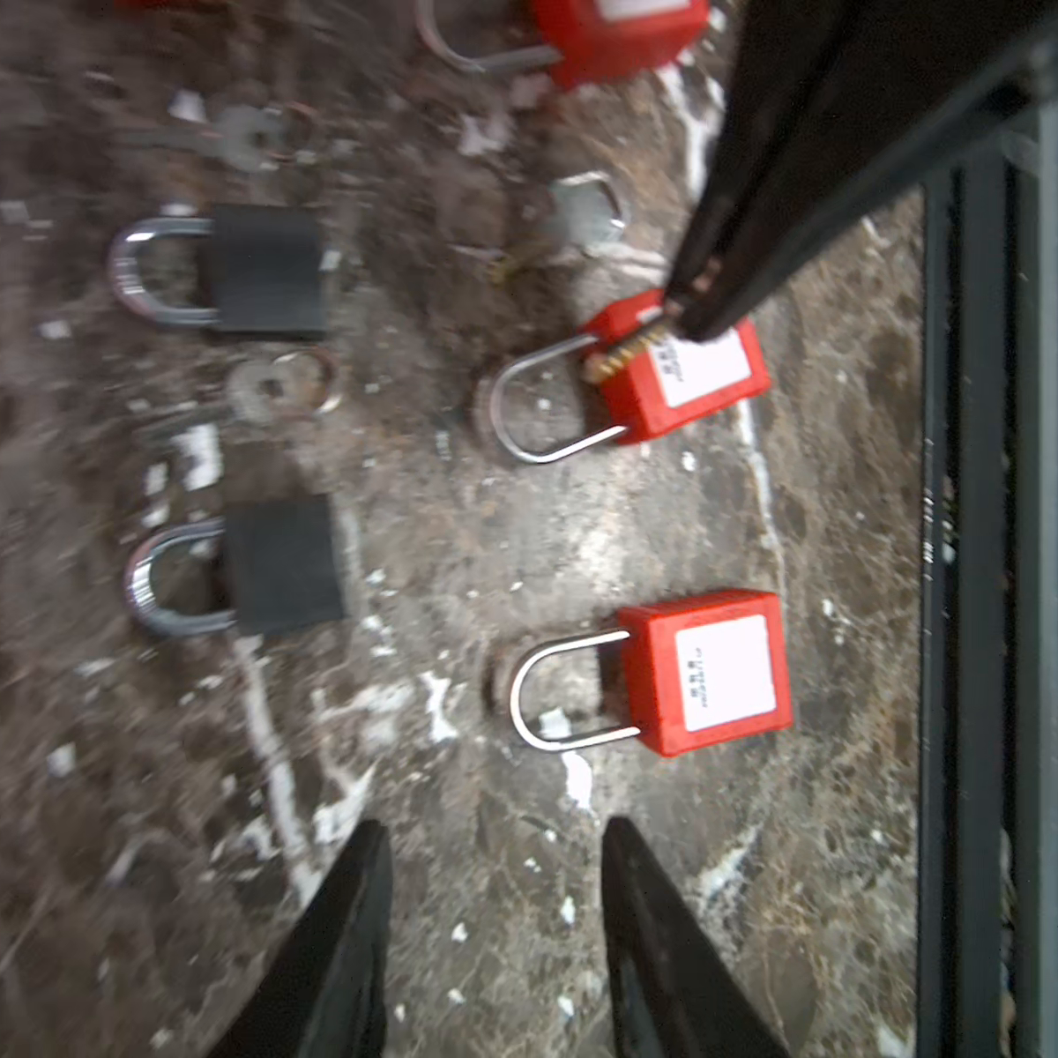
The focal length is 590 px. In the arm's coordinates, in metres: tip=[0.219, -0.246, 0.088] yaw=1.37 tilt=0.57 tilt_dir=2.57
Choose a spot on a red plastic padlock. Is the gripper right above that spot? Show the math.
Red plastic padlock: at (705, 666)
Spot straight below the gripper: (422, 718)
Offset right in the image: about 0.080 m
Offset up in the image: about 0.013 m
Image right, in the arm's axes = (cos(yaw), sin(yaw)) = (cos(1.37), sin(1.37)) = (0.199, 0.980)
Image up, in the arm's axes = (-sin(yaw), cos(yaw)) = (-0.980, 0.199)
Move = offset right * image right + offset up * image up = 0.080 * (0.199, 0.980) + 0.013 * (-0.980, 0.199) = (0.003, 0.081) m
Goal = tip + move = (0.219, -0.246) + (0.003, 0.081) = (0.222, -0.165) m
Length of the move = sqrt(0.003^2 + 0.081^2) = 0.081 m
Lined up (within 0.02 m)? 0.081 >= 0.02, so no
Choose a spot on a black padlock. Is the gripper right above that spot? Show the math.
Black padlock: at (264, 240)
Spot straight below the gripper: (422, 718)
Offset right in the image: about -0.043 m
Offset up in the image: about 0.120 m
Image right, in the arm's axes = (cos(yaw), sin(yaw)) = (cos(1.37), sin(1.37)) = (0.199, 0.980)
Image up, in the arm's axes = (-sin(yaw), cos(yaw)) = (-0.980, 0.199)
Move = offset right * image right + offset up * image up = -0.043 * (0.199, 0.980) + 0.120 * (-0.980, 0.199) = (-0.126, -0.018) m
Goal = tip + move = (0.219, -0.246) + (-0.126, -0.018) = (0.093, -0.264) m
Length of the move = sqrt((-0.126)^2 + (-0.018)^2) = 0.127 m
Lined up (within 0.02 m)? 0.127 >= 0.02, so no
